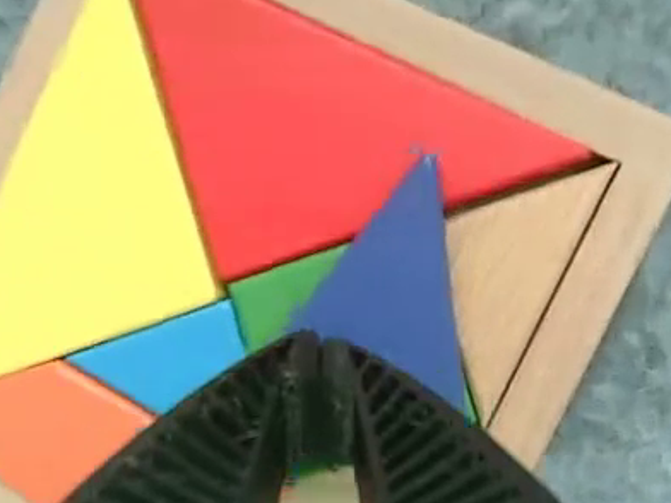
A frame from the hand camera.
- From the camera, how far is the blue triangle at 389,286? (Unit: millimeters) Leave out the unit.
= 130
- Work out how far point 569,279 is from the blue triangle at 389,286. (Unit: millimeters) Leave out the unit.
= 30
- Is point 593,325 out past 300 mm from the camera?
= nope
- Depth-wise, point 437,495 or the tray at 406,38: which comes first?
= point 437,495
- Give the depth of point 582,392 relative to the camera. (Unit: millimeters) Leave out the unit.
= 134
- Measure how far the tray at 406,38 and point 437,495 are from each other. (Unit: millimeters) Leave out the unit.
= 79
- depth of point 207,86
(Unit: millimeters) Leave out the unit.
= 141
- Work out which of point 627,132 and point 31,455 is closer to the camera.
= point 627,132
